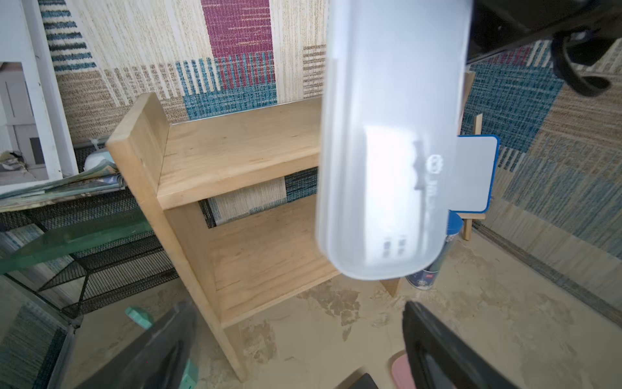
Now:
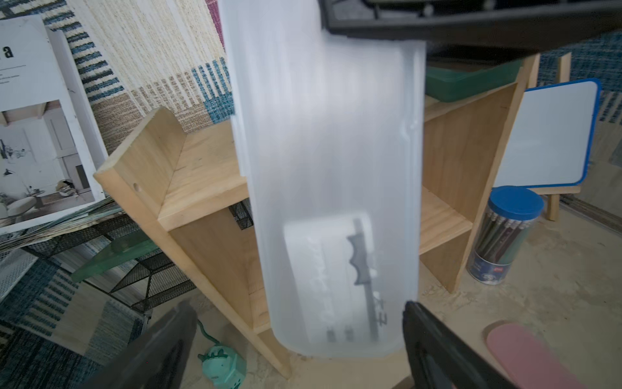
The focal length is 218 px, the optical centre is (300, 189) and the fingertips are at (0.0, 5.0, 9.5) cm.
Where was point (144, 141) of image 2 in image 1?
[143, 121]
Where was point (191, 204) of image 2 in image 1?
[192, 186]
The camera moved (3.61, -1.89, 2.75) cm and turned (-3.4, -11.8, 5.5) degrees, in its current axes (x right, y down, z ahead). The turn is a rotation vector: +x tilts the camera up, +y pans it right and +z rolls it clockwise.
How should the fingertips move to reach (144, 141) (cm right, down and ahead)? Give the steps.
Same point in image 1: (143, 121)
Lens distortion: small
Corrected for the turn = (143, 121) rotated by (3.4, 11.8, -5.5) degrees = (196, 127)
Shift in x = 196 − 144 = 52 px
Pixels from centre = 196 − 300 = -104 px
Depth = (focal length × move right − pixels from centre × move ahead) ÷ shift = (218 × 3.61 − (-104) × 2.75) ÷ 52 = (786.98 − (-286)) ÷ 52 = 1072.98 ÷ 52 = 20.6 cm
Right of the camera ≈ -14.8 cm
Down from the camera ≈ -4.2 cm
Offset = (right, down, depth) − fingertips = (-14.8, -4.2, 20.6) − (0.0, 5.0, 9.5) = (-14.8, -9.2, 11.1) cm
Is that point where the fingertips would close? no
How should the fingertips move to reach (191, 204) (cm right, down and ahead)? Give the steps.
Same point in image 1: (192, 186)
Lens distortion: small
Corrected for the turn = (192, 186) rotated by (3.4, 11.8, -5.5) degrees = (243, 181)
Shift in x = 243 − 191 = 52 px
Pixels from centre = 243 − 300 = -57 px
Depth = (focal length × move right − pixels from centre × move ahead) ÷ shift = (218 × 3.61 − (-57) × 2.75) ÷ 52 = (786.98 − (-156.75)) ÷ 52 = 943.73 ÷ 52 = 18.1 cm
Right of the camera = (x − centre x) × depth ÷ focal length = (191 − 300) × 18.1 ÷ 218 = -9.1 cm
Down from the camera = (y − centre y) × depth ÷ focal length = (204 − 189) × 18.1 ÷ 218 = 1.2 cm
Offset = (right, down, depth) − fingertips = (-9.1, 1.2, 18.1) − (0.0, 5.0, 9.5) = (-9.1, -3.8, 8.6) cm
Is that point where the fingertips would close? no
